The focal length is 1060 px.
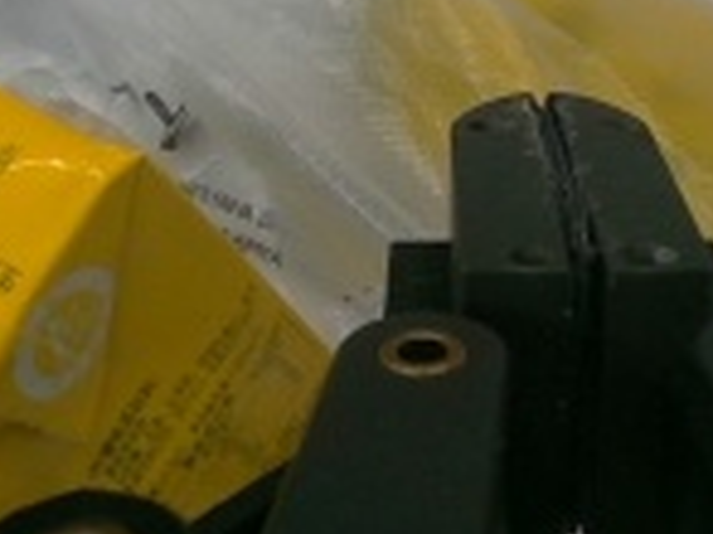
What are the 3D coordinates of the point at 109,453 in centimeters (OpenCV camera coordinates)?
(-2.9, 2.2, 13.2)

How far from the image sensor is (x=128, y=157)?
0.110 meters

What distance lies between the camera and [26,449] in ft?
0.386

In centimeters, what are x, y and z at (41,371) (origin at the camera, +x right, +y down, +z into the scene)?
(-3.1, 1.0, 11.3)

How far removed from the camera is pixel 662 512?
8.4 cm

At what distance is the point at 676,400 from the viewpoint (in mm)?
79

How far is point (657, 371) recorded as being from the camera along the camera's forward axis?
8.1cm

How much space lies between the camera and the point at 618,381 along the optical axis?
8.1 cm

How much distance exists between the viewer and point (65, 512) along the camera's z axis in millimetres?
65

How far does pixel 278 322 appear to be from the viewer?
15.0 cm

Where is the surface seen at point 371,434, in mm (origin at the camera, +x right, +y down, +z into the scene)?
(1, 10, 68)

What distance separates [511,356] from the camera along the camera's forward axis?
0.272ft
